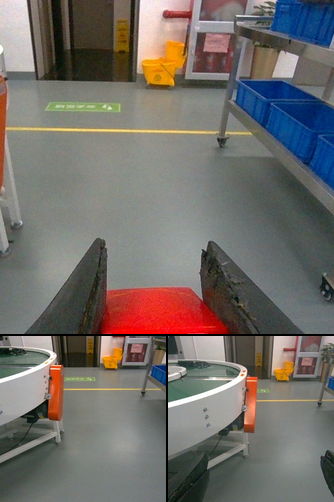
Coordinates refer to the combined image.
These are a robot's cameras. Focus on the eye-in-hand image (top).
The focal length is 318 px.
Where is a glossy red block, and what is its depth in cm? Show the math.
Location: (164, 325)
Endpoints: (102, 326), (225, 326)
Span in pixels = 225 − 102 = 123 px
True span ≈ 3.1 cm
Depth = focal length × true span / span in pixels = 318 × 3.1 / 123 = 8.0 cm
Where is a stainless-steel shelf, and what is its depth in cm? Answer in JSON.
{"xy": [307, 54], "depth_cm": 144.6}
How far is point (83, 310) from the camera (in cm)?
6.9
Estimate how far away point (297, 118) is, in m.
1.90
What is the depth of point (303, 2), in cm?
170.5
